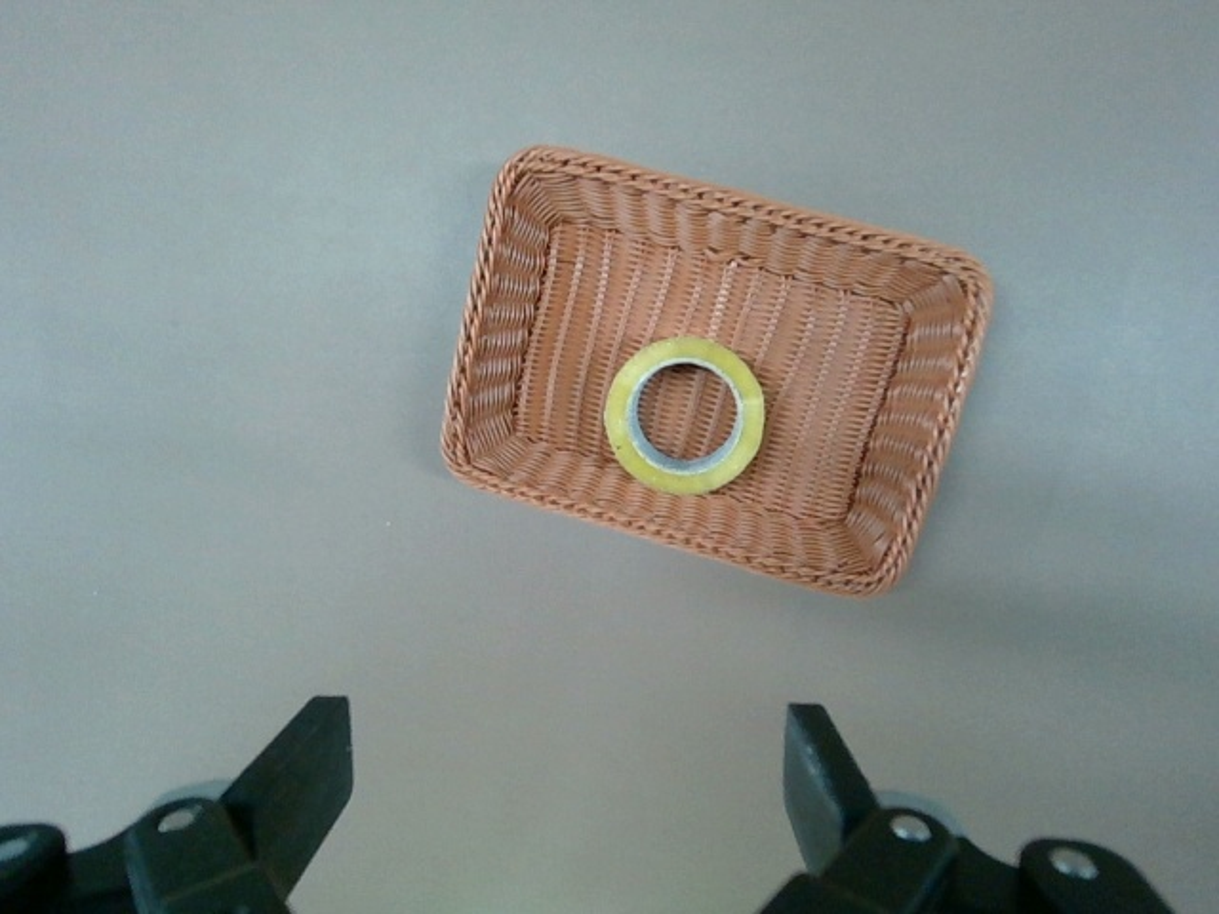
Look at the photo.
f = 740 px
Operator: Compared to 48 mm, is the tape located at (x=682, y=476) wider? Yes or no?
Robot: Yes
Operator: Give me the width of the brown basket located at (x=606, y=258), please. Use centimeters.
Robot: Just about 24.4 cm.
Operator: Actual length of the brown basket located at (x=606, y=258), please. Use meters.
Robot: Roughly 0.344 m.
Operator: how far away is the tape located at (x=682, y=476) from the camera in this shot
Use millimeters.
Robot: The depth is 556 mm.
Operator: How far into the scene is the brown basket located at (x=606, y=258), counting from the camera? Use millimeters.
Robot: Roughly 564 mm.
